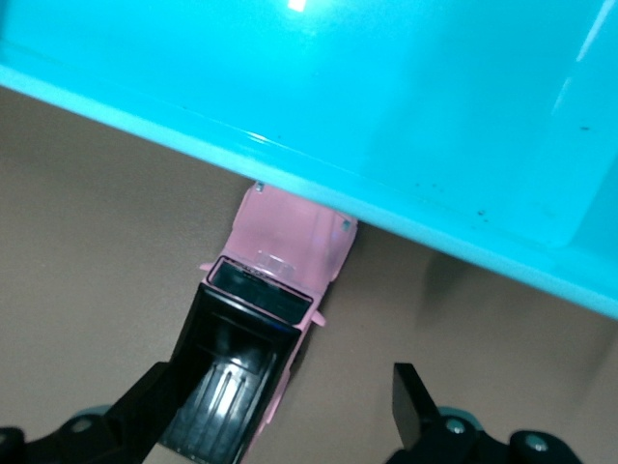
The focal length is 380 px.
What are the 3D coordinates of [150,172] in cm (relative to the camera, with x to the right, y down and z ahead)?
(-7.9, -3.0, 18.3)

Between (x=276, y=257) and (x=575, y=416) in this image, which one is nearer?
(x=276, y=257)

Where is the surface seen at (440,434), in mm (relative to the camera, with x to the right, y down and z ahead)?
(35, 55, 101)

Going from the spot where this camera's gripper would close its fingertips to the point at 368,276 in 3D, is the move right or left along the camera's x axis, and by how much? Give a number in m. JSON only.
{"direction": "right", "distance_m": 0.039}

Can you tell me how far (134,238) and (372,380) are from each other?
143 millimetres

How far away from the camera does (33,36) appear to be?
0.175 metres

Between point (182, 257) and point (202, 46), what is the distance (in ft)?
0.333

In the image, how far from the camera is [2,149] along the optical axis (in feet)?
0.606

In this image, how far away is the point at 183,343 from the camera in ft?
0.465

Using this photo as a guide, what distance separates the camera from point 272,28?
17.1 centimetres

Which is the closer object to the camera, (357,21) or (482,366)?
(357,21)

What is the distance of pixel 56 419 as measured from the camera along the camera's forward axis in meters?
0.206

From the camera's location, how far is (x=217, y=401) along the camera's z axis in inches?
5.62

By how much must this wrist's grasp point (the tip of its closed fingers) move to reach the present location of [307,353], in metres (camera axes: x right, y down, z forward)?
(0.009, 0.003, 0.030)

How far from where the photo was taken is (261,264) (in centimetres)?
14.7

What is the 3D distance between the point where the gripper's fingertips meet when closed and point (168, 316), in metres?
0.073

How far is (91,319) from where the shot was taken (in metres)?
0.197

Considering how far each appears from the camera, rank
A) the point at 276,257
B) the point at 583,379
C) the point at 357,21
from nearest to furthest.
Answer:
the point at 276,257, the point at 357,21, the point at 583,379

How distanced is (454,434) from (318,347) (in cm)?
10.0

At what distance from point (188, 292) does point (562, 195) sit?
0.626 ft

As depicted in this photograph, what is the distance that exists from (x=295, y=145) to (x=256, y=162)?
91 mm

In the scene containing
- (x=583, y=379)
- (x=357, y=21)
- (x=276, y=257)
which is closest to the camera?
(x=276, y=257)

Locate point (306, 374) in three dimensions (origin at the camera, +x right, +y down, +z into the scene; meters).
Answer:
(-0.002, 0.074, 0.196)

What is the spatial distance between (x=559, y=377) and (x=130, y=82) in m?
0.259

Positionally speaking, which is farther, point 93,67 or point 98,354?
point 98,354

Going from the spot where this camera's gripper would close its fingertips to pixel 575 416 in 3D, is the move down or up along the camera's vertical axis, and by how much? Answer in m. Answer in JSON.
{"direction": "down", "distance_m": 0.035}

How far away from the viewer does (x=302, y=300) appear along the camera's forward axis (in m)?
0.145
